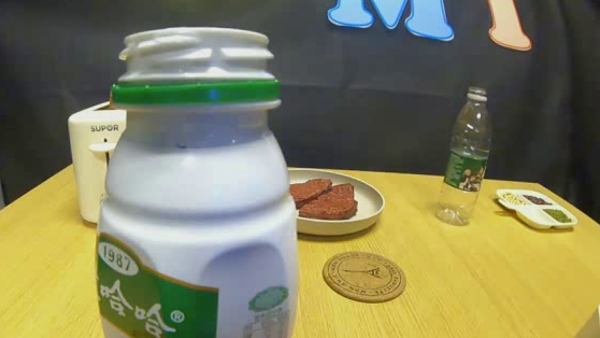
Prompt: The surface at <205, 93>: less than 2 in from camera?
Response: no

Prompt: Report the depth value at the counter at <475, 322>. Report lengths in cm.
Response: 27.3 cm

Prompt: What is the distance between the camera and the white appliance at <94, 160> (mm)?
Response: 342 mm

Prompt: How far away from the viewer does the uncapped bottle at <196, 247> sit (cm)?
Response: 6.6 cm

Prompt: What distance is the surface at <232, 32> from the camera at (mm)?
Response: 70 mm

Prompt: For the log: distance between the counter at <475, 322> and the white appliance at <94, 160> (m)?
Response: 0.440 m

